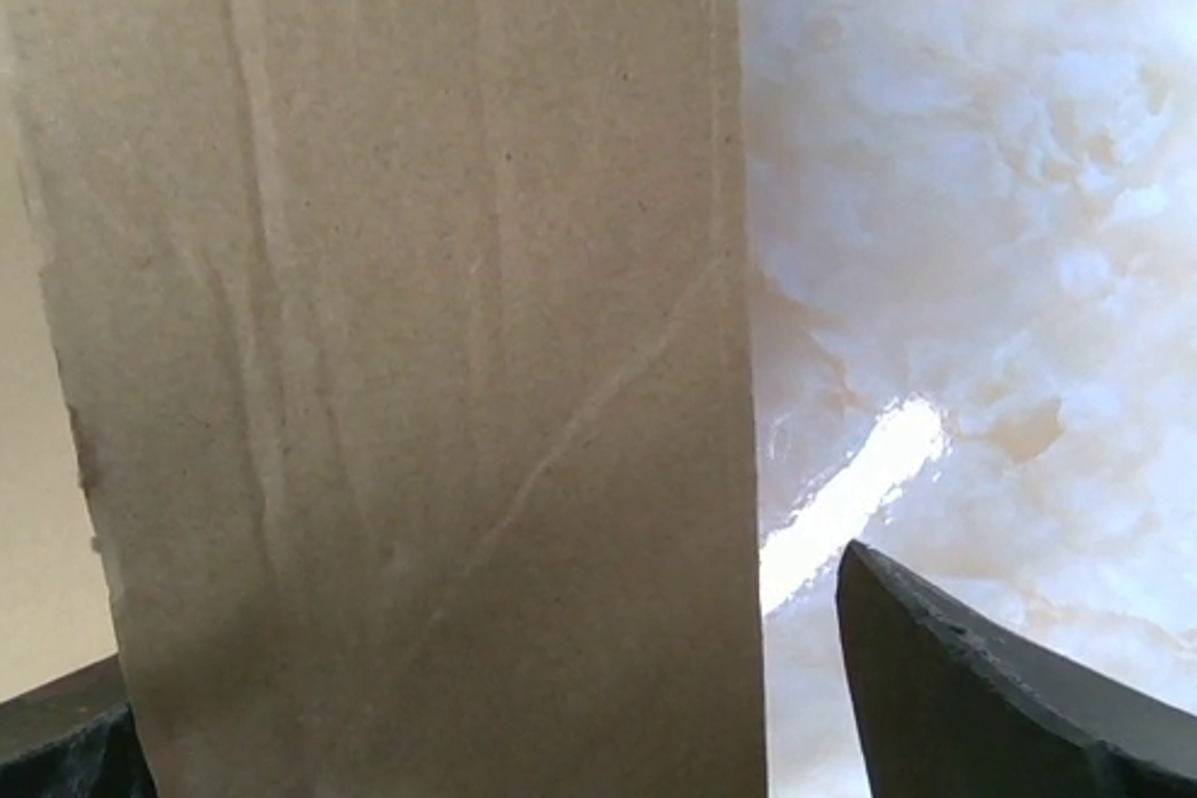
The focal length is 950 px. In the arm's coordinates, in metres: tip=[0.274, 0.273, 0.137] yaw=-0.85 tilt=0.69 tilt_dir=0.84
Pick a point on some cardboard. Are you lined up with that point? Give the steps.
Cardboard: pixel (380, 117)
Where the gripper would land if lowered vertically: (595, 566)
Offset right in the image ≈ -0.011 m
Offset up in the image ≈ 0.059 m
Image right, in the arm's axes = (cos(yaw), sin(yaw)) = (cos(-0.85), sin(-0.85)) = (0.660, -0.751)
Image up, in the arm's axes = (-sin(yaw), cos(yaw)) = (0.751, 0.660)
Move = offset right × image right + offset up × image up = -0.011 × (0.660, -0.751) + 0.059 × (0.751, 0.660) = (0.037, 0.047) m
New position = tip + move = (0.274, 0.273) + (0.037, 0.047) = (0.311, 0.320) m
Length of the move = √(0.037² + 0.047²) = 0.060 m
Lined up (within 0.02 m)? 0.060 ≥ 0.02, so no
